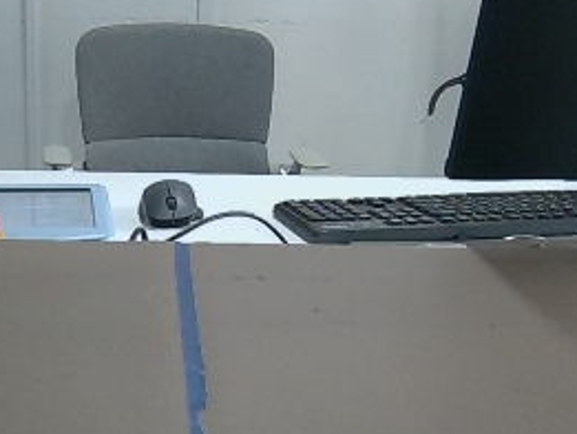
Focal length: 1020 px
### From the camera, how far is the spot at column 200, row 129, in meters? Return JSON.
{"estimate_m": 2.286}

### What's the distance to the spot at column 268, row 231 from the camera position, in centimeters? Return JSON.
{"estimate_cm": 113.8}

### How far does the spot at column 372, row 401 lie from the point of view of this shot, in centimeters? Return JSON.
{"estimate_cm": 48.4}

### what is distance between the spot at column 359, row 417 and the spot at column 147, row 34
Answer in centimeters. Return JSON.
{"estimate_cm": 184.3}

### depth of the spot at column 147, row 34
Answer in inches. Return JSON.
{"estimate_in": 87.2}

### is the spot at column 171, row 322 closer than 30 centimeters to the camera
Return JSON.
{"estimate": false}

